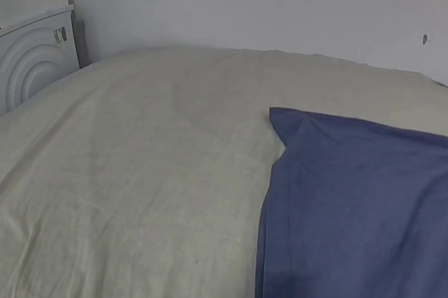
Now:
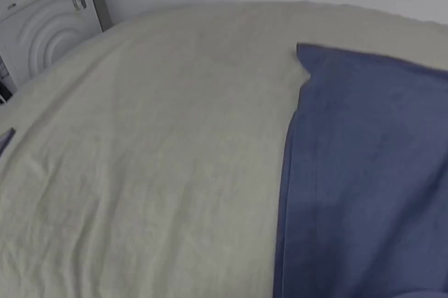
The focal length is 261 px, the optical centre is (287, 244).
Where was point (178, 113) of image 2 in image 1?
[156, 185]
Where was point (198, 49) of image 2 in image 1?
[173, 107]
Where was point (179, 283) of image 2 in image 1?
out of view
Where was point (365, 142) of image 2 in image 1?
[335, 220]
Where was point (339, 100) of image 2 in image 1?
[310, 174]
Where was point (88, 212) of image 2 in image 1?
[74, 288]
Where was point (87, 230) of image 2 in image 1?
out of view
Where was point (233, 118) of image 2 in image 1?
[210, 194]
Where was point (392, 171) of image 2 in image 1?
[360, 249]
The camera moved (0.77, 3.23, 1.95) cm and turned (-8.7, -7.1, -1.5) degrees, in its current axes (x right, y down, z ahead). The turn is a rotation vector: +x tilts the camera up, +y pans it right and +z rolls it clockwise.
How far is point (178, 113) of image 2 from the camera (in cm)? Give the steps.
Same point in image 1: (156, 185)
Lens distortion: too large to triangulate
Depth ≈ 23.8 cm
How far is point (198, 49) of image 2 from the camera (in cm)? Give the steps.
Same point in image 1: (173, 107)
Lens distortion: too large to triangulate
Depth ≈ 33.9 cm
